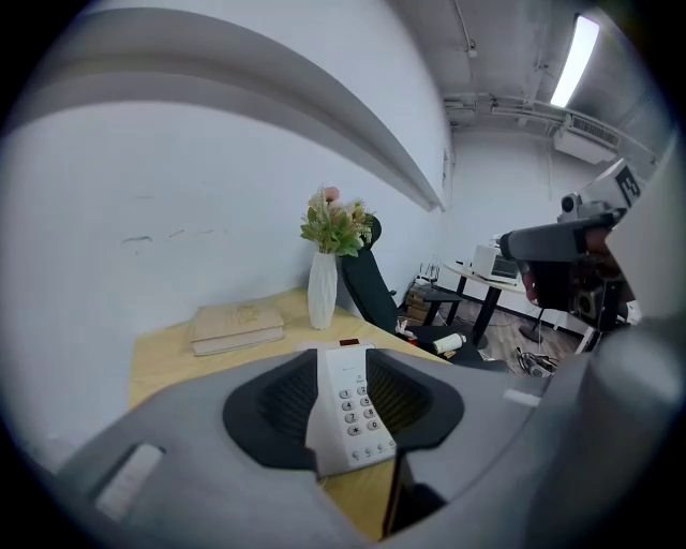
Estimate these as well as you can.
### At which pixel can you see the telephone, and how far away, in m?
(348, 413), 0.195m

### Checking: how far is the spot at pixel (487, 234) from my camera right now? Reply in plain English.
Roughly 2.260m from the viewpoint.

